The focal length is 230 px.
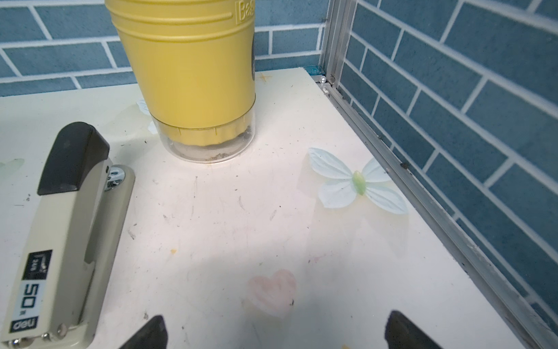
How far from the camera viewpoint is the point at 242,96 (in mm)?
219

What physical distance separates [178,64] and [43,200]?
0.13m

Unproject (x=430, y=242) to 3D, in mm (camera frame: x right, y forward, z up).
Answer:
(133, 206, -57)

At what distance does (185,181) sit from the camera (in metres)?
0.22

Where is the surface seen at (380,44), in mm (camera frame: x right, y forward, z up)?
(143, 343, 170)

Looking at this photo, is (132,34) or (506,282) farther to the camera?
(506,282)

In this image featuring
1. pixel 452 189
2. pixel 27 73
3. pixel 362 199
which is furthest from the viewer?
pixel 27 73

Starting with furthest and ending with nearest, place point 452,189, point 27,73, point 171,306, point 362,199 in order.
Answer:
1. point 27,73
2. point 452,189
3. point 362,199
4. point 171,306

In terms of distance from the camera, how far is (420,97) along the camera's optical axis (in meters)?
0.30

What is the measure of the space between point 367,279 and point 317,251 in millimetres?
42

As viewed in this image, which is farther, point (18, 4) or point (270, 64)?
point (270, 64)

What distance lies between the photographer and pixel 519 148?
8.32 inches

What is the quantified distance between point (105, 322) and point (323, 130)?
27.4cm

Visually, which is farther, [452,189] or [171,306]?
[452,189]

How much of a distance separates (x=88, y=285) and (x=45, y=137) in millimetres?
203

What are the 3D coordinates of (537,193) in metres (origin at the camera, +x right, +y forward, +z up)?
(0.219, 0.205, -0.016)

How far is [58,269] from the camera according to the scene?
4.99 inches

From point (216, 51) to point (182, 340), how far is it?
188 mm

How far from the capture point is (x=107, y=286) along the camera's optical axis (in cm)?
15.5

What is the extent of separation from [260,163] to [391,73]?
22.7 cm

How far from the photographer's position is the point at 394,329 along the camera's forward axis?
8.6 cm

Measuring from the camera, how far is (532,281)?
21.6 cm

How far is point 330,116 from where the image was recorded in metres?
0.33
